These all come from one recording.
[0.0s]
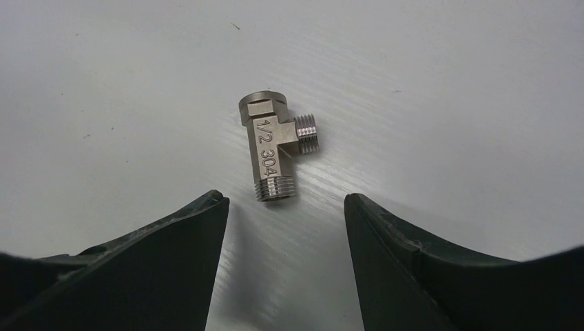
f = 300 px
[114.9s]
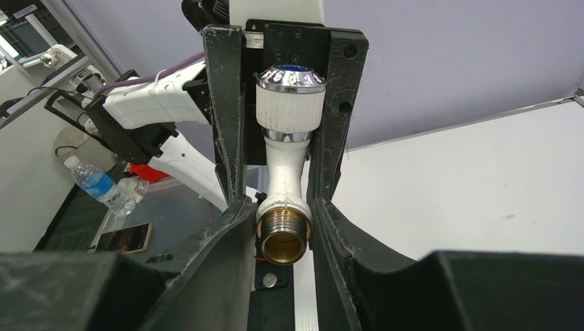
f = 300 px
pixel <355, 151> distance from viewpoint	80.0 centimetres.
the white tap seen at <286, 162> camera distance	15.7 centimetres.
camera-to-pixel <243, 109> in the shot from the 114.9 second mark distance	17.7 centimetres.
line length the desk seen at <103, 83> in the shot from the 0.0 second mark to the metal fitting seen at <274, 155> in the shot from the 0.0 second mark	13.9 centimetres.
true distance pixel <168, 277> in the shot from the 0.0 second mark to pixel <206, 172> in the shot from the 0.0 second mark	9.4 centimetres.
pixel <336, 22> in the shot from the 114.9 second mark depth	60.3 centimetres.
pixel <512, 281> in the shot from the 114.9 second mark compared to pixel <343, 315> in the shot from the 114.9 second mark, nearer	Pixel <512, 281> in the shot from the 114.9 second mark.
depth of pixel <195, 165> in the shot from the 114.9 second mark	51.4 centimetres.
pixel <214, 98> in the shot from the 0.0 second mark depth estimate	18.0 centimetres.
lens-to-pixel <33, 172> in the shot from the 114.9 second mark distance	224.0 centimetres.
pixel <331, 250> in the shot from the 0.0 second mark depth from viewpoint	14.8 centimetres.
